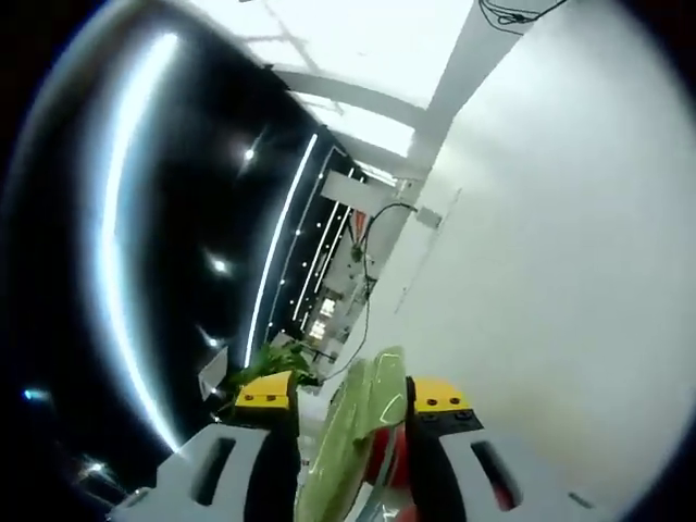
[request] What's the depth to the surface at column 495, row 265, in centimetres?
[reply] 19.0
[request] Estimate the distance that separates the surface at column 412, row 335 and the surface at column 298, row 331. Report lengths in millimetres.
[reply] 6123
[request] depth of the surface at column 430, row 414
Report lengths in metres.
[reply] 0.070
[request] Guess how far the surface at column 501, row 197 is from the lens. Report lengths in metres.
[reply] 0.220
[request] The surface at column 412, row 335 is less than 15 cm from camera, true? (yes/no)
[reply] no
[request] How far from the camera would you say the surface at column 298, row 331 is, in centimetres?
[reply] 595.5
